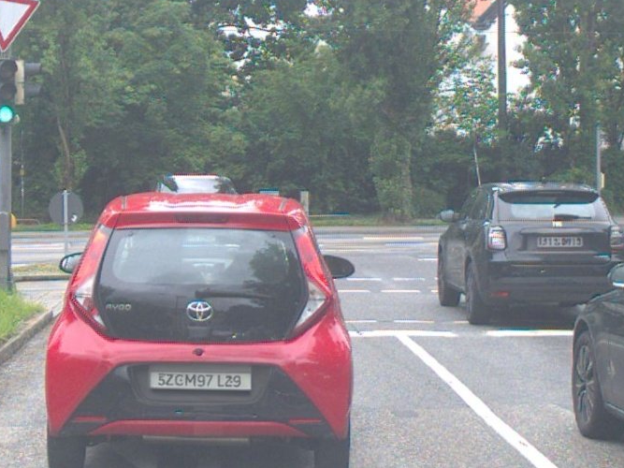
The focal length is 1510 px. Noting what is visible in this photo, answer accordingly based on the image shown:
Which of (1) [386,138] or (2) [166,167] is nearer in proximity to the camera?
(1) [386,138]

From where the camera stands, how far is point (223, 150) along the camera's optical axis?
58.8 m

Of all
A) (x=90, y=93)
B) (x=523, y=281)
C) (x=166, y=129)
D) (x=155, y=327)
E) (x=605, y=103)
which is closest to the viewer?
(x=155, y=327)

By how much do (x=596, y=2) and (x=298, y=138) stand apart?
41.2 ft

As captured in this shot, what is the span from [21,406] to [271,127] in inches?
1916

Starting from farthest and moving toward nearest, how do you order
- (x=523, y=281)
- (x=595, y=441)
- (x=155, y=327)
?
(x=523, y=281) > (x=595, y=441) > (x=155, y=327)

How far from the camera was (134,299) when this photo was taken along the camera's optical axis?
755 centimetres

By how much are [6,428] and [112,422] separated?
214 cm

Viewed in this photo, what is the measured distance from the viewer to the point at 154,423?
7.45m

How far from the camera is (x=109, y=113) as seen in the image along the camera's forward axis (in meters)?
55.8

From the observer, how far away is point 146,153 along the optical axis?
60.6m

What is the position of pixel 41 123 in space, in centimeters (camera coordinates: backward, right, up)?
(-5681, -1024, 401)

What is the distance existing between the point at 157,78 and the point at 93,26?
28.2ft

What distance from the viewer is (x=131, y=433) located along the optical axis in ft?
24.4

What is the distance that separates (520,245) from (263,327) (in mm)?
9056

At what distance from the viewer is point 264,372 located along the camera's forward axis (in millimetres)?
7484

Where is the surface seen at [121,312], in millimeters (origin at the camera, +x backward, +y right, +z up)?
(-7506, -949, -369)

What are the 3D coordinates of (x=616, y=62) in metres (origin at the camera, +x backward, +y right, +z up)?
(-58.31, 11.67, 6.28)

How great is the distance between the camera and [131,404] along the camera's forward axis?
7.51 metres

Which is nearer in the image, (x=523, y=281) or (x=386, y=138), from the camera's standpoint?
(x=523, y=281)

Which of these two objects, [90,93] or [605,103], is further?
[605,103]

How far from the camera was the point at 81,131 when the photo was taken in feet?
170

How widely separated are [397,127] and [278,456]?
44380mm
